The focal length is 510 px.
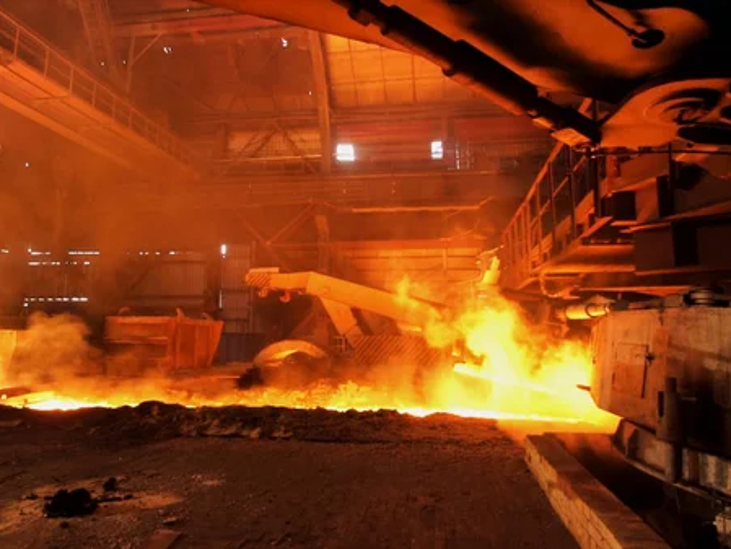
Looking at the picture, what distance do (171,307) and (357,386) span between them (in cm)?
981

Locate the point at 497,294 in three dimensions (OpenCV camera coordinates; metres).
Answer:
(2.93, 0.43, 11.15)

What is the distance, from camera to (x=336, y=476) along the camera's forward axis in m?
4.86

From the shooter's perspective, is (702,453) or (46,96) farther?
(46,96)

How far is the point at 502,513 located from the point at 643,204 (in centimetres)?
292

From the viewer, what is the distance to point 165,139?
16322 mm

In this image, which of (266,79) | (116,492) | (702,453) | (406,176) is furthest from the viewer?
(266,79)

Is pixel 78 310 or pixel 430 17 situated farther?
pixel 78 310

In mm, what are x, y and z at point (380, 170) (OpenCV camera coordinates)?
(506, -3519, 17118)

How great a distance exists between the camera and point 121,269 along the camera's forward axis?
691 inches

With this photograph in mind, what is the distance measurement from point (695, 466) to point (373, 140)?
1713cm

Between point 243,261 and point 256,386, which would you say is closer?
point 256,386

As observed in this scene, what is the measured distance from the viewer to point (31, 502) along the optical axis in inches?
166

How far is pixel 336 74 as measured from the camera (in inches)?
702

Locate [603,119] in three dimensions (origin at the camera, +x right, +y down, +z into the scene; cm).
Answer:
(134, -87, 281)

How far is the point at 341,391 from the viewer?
10.9 metres

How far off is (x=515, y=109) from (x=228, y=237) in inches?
598

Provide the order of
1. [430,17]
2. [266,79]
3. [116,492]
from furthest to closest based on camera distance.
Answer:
[266,79] > [116,492] > [430,17]

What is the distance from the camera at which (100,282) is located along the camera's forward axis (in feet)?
56.3

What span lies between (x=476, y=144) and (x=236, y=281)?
9.87m

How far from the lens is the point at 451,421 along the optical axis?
6.93 m

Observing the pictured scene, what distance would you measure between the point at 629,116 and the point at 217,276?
16059 mm

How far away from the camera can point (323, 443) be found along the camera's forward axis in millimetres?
6044
